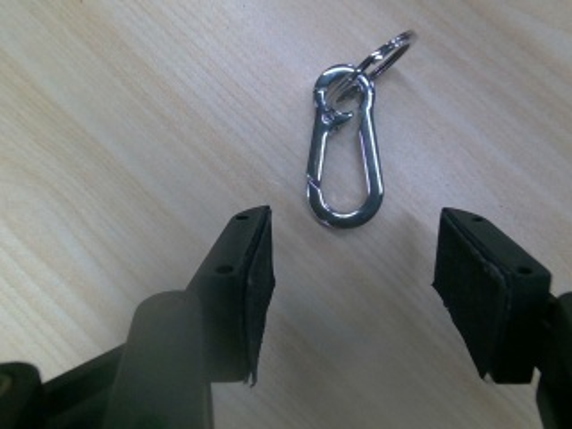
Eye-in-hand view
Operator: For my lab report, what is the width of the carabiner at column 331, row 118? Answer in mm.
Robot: 20 millimetres
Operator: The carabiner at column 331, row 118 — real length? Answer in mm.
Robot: 51 millimetres
